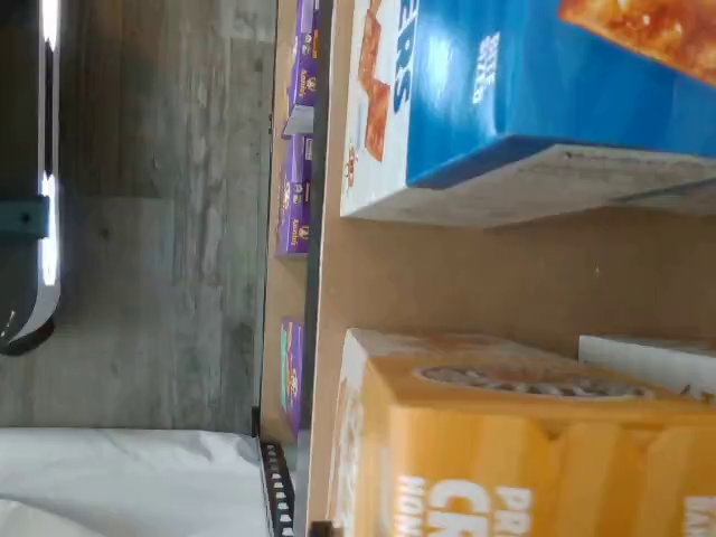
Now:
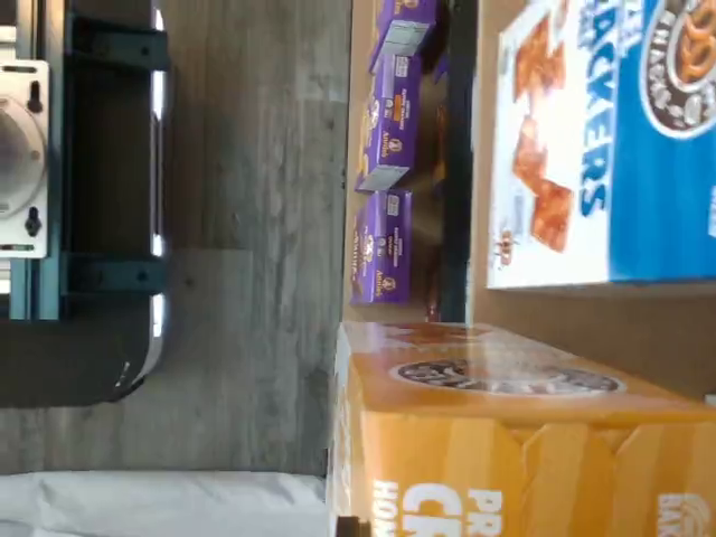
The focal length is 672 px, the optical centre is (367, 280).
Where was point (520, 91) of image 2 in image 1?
out of view
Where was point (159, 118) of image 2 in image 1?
[53, 44]
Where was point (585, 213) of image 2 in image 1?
[396, 109]
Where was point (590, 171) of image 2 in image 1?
[401, 58]
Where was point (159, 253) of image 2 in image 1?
[51, 194]
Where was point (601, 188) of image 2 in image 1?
[406, 75]
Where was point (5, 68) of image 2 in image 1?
out of view
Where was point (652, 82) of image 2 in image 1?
out of view
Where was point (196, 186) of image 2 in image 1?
[111, 128]
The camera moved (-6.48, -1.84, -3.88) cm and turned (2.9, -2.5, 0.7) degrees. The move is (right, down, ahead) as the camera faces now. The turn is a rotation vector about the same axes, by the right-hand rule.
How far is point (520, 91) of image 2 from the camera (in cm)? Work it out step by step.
Match in image 1: out of view, so can't triangulate
Depth by eye ≈ 33.4 cm
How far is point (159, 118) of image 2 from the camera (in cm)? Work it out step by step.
Match in image 1: (53, 44)
Lens distortion: small
With the camera's turn undone = (53, 44) rotated by (-2.9, 2.5, -0.7) degrees = (90, 89)
Disparity in x = 90 - 159 = -69 px
Pixels from centre = 90 - 367 = -277 px
Depth = (focal length * move right - pixels from centre * move ahead) / disparity = (672 * (-6.48) - (-277) * (-3.88)) / (-69) = (-4354.56 - 1074.76) / (-69) = -5429.32 / (-69) = 78.7 cm
